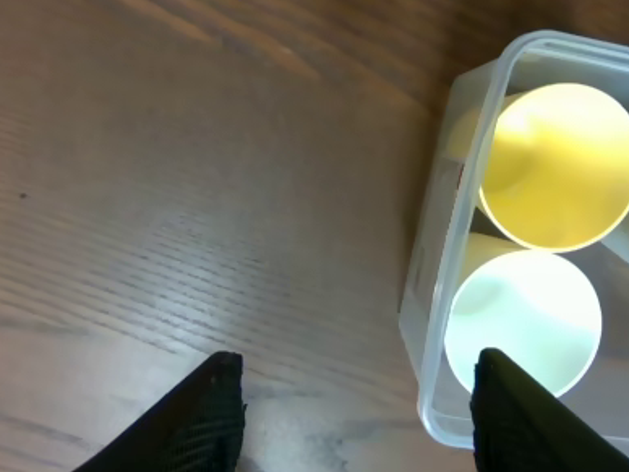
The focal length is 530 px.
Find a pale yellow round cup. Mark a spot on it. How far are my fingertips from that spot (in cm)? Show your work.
Where the fingertips would meet: pixel (341, 377), depth ≈ 9.5 cm
Pale yellow round cup: pixel (560, 188), depth ≈ 27.9 cm
Forward = object depth - fingertip depth = 27.9 - 9.5 = 18.4 cm
Right of the fingertips ≈ 11.4 cm
Down from the fingertips ≈ -3.5 cm
Straight-line distance = √(forward² + right² + down²) = √(18.4² + 11.4² + (-3.5)²) = 21.9 cm
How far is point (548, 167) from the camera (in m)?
0.30
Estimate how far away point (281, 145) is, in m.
0.30
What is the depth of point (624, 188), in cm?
24.0
